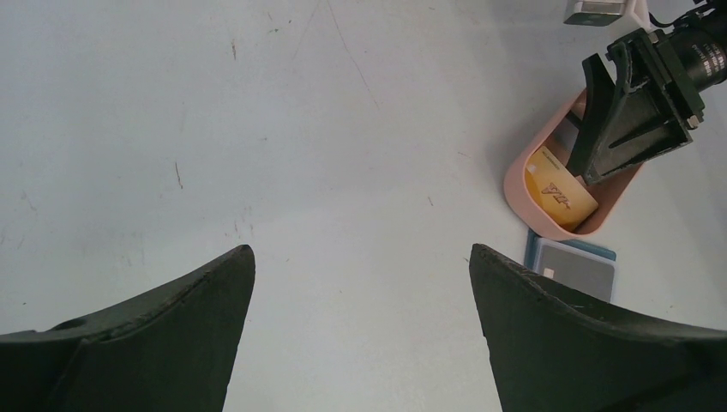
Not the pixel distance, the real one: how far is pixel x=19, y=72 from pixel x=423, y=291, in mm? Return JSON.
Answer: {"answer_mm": 414}
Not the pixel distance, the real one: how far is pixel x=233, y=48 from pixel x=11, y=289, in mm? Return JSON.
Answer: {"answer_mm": 279}
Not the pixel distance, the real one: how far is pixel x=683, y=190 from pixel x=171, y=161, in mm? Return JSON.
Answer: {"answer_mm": 579}
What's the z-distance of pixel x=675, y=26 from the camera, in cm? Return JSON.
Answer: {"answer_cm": 32.5}
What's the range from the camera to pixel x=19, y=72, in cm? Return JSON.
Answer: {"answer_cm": 32.3}
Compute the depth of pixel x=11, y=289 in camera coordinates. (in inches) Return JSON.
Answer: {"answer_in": 11.3}
